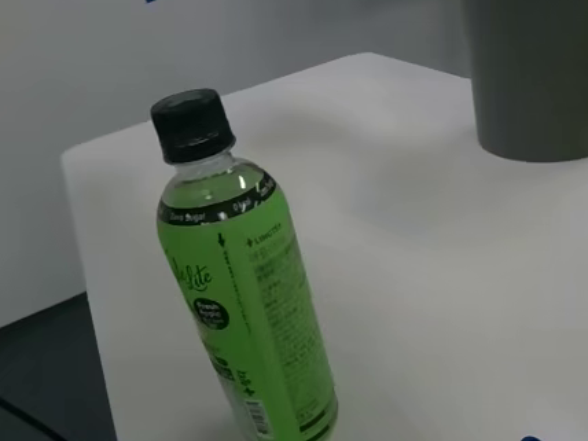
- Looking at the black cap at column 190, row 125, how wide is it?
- Probably around 2.8 cm.
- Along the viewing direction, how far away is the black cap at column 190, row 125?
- Approximately 21.9 cm.
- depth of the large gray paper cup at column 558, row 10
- Roughly 46.1 cm.
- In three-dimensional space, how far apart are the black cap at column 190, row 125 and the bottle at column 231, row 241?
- About 5.0 cm.
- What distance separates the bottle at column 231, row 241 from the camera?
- Maybe 23.3 cm.
